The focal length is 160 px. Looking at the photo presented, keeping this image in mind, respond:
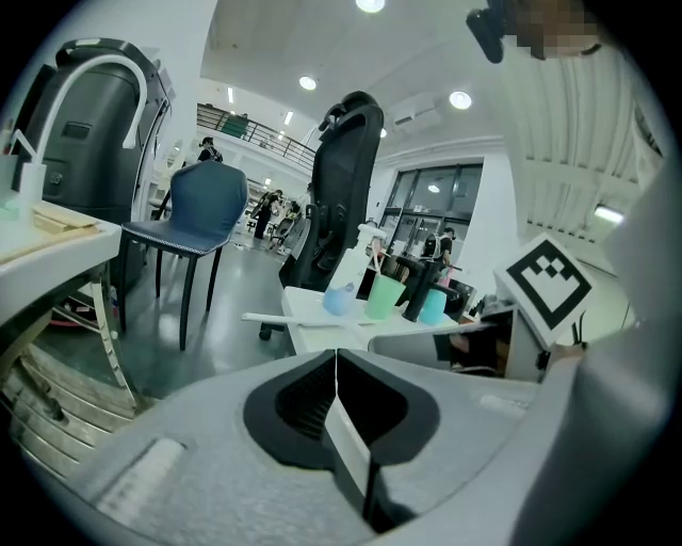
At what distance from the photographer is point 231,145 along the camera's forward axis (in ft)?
11.14

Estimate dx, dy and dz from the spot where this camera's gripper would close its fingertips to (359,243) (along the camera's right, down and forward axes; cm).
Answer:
(2.9, -10.2, 17.0)

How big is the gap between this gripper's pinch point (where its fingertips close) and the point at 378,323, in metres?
0.24

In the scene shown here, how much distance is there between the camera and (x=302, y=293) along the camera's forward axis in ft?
1.00

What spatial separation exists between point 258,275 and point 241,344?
1069mm

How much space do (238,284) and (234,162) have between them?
456.9cm

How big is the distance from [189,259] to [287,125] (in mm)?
6023

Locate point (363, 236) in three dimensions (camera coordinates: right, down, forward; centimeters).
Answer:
(4.4, -6.1, 27.5)

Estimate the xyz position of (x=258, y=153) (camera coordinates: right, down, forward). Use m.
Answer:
(-2.387, -3.521, 3.869)

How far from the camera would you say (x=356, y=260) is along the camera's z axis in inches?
10.80

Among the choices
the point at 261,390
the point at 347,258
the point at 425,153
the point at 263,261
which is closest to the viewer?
the point at 261,390

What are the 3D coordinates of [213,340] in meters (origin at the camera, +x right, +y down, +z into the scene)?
(-0.622, 0.348, 0.647)

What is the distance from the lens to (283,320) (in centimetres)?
21.8

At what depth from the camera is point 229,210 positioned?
70.2cm

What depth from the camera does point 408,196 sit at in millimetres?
5003

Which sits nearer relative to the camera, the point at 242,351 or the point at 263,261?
the point at 242,351

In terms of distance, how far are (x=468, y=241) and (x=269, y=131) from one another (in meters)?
6.50

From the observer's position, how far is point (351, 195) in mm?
421

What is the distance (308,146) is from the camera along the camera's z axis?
4607 millimetres

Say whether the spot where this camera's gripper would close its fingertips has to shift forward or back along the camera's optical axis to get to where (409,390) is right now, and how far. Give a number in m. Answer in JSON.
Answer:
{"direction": "back", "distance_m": 0.054}

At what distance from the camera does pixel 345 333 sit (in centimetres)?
24.7

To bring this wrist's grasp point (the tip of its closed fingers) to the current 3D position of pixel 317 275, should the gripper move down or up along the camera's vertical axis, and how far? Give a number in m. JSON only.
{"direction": "up", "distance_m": 0.037}

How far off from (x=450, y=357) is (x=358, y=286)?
0.20 m

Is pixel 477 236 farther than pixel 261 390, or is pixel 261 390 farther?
pixel 477 236

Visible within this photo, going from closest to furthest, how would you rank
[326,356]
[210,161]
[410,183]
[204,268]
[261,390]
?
[261,390] < [326,356] < [210,161] < [204,268] < [410,183]

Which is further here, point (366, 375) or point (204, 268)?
point (204, 268)

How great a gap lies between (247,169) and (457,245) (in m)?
6.36
